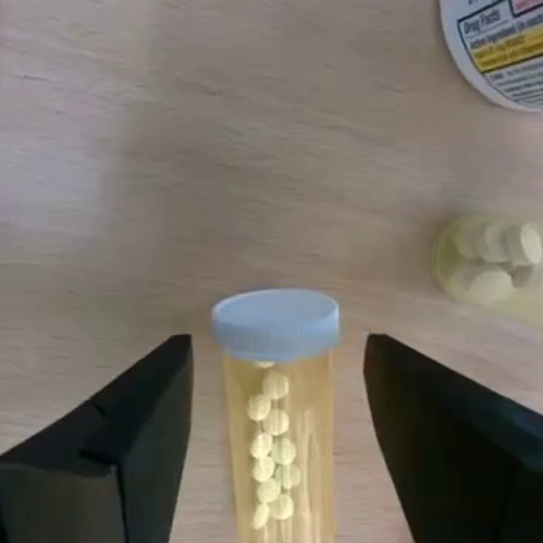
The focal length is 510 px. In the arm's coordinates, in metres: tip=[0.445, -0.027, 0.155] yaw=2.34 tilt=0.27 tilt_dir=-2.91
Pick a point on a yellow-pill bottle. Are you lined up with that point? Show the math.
Yellow-pill bottle: at (275, 435)
Spot straight below the gripper: (291, 362)
Gap right in the image ≈ -0.003 m
Gap up in the image ≈ -0.018 m
Image right, in the arm's axes = (cos(yaw), sin(yaw)) = (cos(2.34), sin(2.34)) = (-0.696, 0.718)
Image up, in the arm's axes = (-sin(yaw), cos(yaw)) = (-0.718, -0.696)
Move = gap right * image right + gap up * image up = -0.003 * (-0.696, 0.718) + (-0.018) * (-0.718, -0.696) = (0.015, 0.010) m
New position = tip + move = (0.445, -0.027) + (0.015, 0.010) = (0.460, -0.017) m
Length of the move = sqrt(0.015^2 + 0.010^2) = 0.018 m
Lined up (within 0.02 m)? 0.018 < 0.02, so yes
